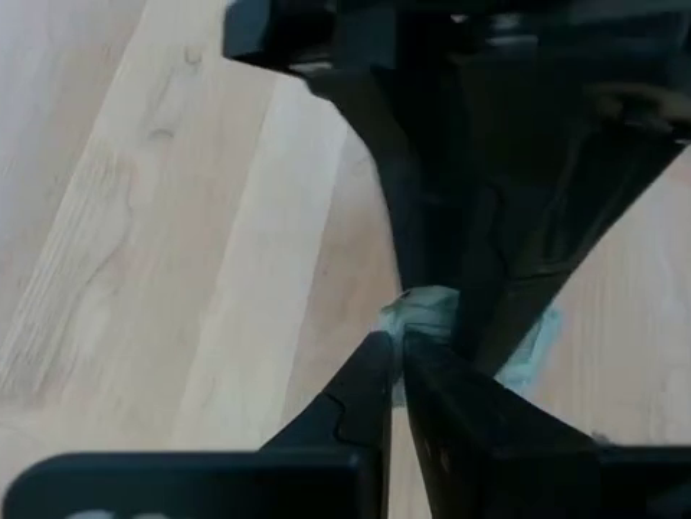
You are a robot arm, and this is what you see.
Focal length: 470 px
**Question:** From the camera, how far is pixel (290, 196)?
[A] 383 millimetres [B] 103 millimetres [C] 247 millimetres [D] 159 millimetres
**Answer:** C

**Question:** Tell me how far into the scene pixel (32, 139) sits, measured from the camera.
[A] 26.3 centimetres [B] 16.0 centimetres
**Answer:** A

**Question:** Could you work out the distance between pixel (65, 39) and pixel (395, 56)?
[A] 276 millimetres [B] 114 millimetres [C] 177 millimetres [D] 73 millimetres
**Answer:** A

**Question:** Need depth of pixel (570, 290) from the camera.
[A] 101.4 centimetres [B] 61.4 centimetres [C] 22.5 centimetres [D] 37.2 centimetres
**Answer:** C

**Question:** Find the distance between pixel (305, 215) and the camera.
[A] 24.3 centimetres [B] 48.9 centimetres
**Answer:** A

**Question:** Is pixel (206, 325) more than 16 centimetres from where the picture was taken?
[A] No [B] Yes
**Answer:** B

